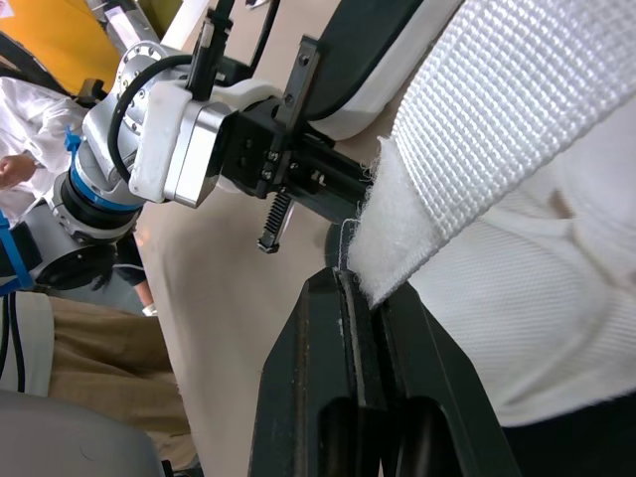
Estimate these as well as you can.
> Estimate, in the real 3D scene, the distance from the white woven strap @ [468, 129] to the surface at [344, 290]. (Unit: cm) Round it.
I'd say 4 cm.
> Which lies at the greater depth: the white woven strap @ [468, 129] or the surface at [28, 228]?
That would be the surface at [28, 228].
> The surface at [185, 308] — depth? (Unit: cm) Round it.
I'd estimate 35 cm.
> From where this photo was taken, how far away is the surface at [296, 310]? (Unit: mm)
Its depth is about 71 mm.
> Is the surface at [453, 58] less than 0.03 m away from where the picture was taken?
no
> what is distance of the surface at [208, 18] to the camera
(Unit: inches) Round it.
About 6 in.
